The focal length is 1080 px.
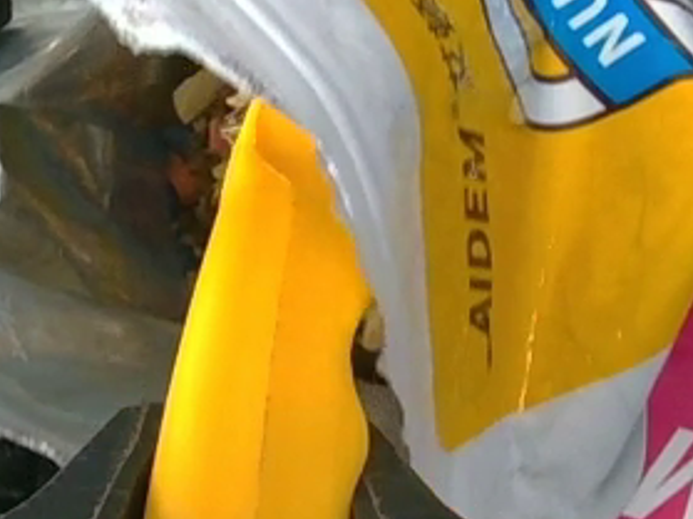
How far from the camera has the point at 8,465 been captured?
1.780ft

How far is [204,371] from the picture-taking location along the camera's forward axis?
11.7 cm

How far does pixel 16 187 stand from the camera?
0.278m

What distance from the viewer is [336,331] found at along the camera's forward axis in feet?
0.417

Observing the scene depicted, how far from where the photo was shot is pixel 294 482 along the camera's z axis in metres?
0.108

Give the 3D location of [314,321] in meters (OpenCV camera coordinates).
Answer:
(-0.004, 0.007, 0.126)

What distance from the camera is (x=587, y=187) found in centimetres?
16.6

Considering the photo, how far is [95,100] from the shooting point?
298 mm

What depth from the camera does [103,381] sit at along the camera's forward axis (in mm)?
271

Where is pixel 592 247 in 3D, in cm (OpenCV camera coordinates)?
(3.7, -0.2, 16.5)

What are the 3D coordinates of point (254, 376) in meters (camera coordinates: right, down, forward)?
(-0.010, 0.013, 0.116)

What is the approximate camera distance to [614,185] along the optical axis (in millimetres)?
167
